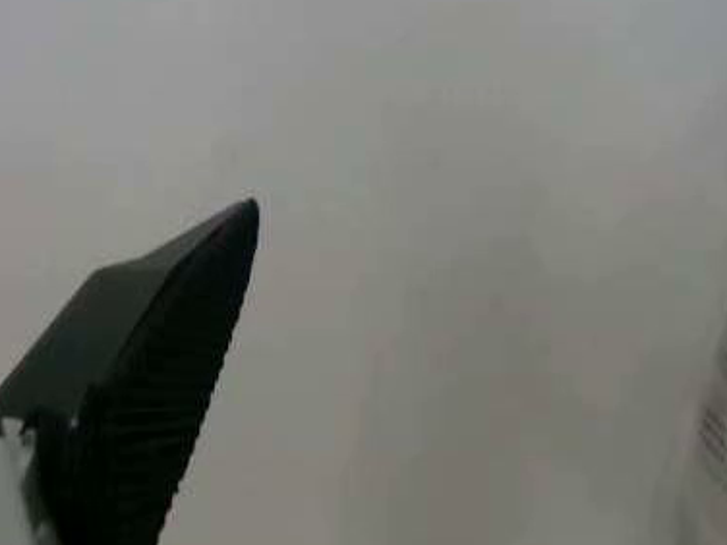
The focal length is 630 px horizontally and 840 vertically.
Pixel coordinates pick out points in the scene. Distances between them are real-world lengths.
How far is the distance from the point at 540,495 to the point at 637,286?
13.8 cm

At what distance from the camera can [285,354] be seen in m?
0.46

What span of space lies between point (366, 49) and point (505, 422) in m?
0.22

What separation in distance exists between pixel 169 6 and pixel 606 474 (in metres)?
0.39

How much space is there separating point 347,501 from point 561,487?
16.0 cm

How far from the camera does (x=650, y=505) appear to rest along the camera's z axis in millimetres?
459

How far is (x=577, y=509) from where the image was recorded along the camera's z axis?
0.47 meters

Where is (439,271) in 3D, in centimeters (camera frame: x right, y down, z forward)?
(5.4, -0.1, 43.5)

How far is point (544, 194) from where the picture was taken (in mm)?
415

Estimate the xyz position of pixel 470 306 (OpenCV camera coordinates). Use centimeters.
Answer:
(7.6, 1.8, 43.8)

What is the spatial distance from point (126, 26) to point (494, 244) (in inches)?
10.29

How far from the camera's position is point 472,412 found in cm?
45.6

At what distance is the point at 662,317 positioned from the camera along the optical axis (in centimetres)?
42.6

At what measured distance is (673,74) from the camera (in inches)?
15.31

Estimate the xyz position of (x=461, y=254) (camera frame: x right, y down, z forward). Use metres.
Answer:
(0.068, -0.009, 0.430)

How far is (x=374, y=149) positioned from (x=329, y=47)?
0.06m

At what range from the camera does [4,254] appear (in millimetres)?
462

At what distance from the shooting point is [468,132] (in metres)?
0.41
